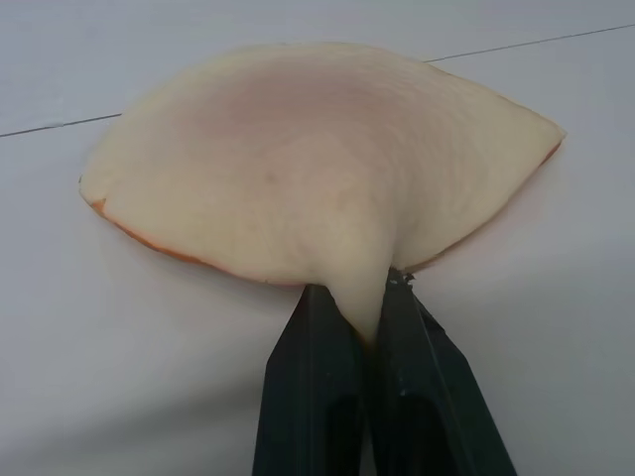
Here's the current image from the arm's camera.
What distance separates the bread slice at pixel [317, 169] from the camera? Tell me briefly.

Depth: 8.5 cm.

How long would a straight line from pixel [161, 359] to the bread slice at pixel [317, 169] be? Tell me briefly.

Approximately 5.9 cm.

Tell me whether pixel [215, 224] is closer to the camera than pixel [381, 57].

Yes

